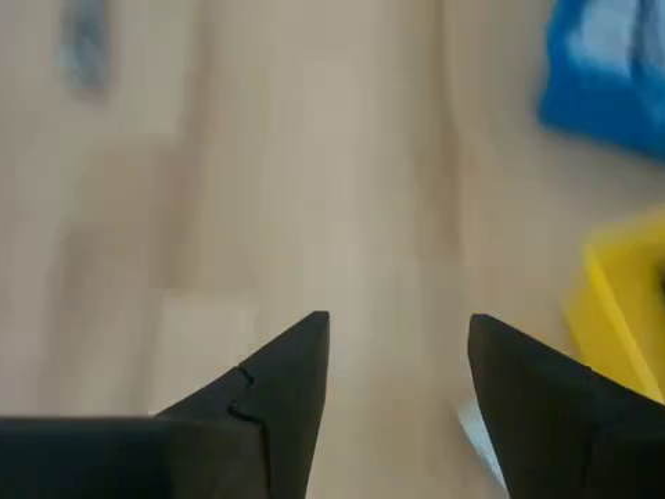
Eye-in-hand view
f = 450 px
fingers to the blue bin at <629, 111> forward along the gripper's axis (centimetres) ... 10
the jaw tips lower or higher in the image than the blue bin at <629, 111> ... lower
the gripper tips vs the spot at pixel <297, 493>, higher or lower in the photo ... higher
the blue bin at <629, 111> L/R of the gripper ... right
